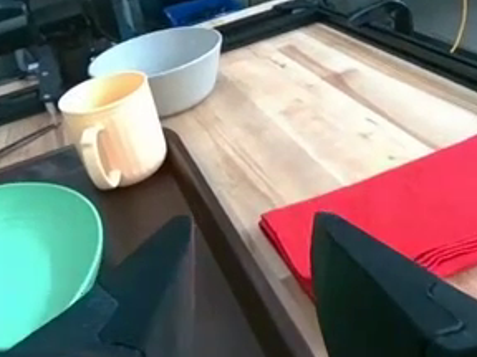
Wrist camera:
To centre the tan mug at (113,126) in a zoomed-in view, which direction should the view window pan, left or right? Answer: left
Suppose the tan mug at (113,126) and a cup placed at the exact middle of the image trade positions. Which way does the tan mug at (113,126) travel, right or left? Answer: right
